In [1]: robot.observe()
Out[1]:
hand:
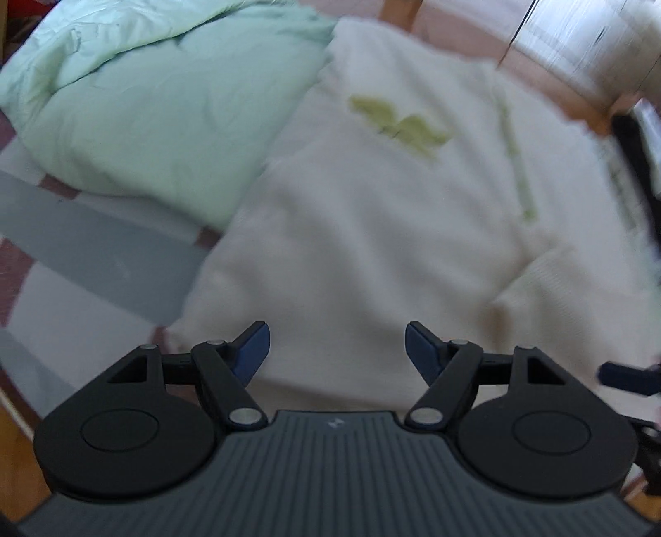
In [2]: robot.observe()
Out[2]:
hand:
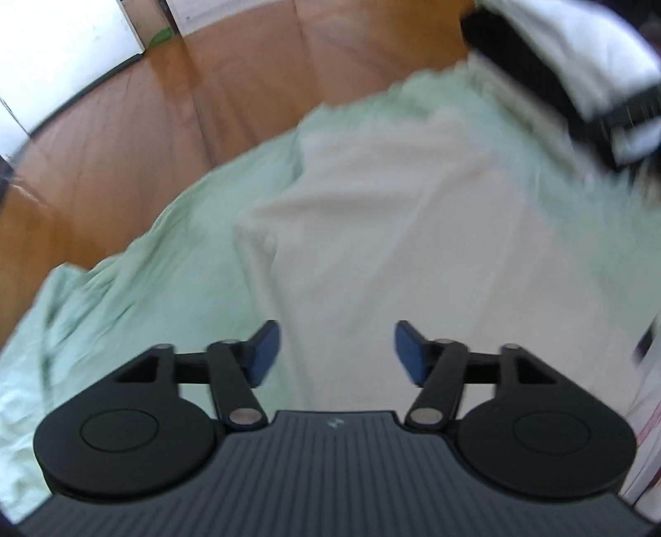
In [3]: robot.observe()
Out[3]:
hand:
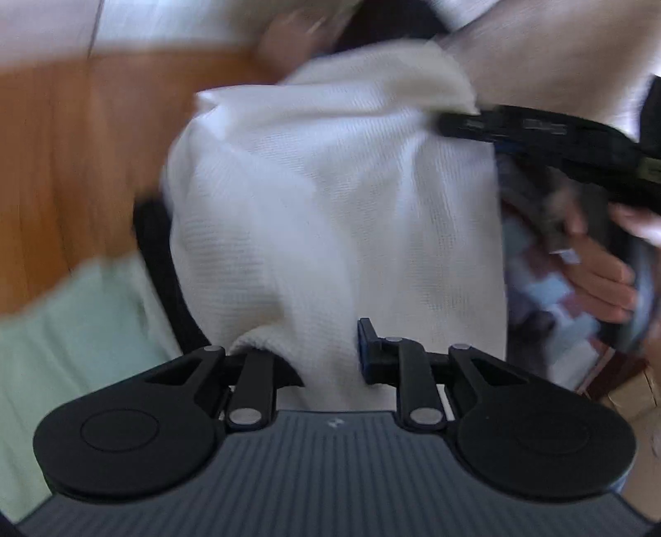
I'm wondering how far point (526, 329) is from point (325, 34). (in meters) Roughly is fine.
approximately 1.16 m
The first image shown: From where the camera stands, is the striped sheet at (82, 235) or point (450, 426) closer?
point (450, 426)
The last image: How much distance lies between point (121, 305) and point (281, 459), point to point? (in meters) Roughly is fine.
approximately 0.31 m
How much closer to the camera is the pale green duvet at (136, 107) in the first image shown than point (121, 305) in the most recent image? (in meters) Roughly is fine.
0.07 m
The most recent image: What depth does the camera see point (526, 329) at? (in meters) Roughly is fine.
approximately 0.40 m
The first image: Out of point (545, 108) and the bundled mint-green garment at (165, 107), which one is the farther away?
point (545, 108)
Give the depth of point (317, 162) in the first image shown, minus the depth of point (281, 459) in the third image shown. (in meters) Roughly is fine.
0.16 m
